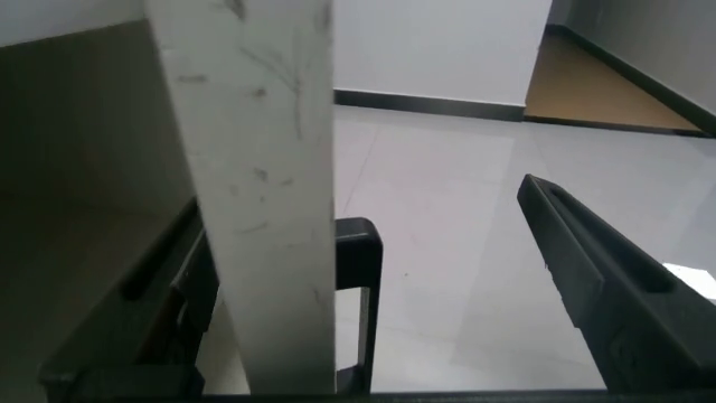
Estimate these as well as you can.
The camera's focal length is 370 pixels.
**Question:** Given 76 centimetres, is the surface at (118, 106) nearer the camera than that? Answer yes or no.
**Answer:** yes

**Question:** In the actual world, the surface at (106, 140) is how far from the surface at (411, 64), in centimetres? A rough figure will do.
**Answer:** 113 centimetres

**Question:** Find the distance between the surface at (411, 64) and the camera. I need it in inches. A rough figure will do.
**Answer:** 53 inches

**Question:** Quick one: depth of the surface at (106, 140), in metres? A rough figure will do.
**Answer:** 0.45 metres

